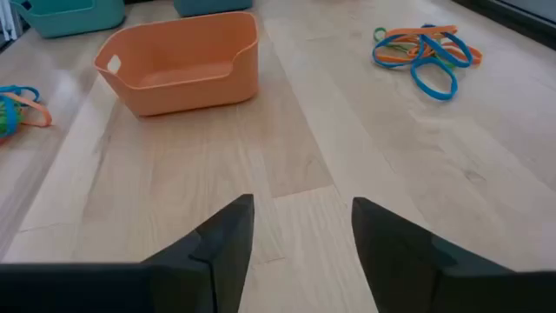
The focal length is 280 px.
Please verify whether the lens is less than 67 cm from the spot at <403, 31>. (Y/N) Y
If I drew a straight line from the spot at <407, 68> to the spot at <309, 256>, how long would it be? 24.8 cm
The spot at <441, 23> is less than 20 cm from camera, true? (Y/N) N
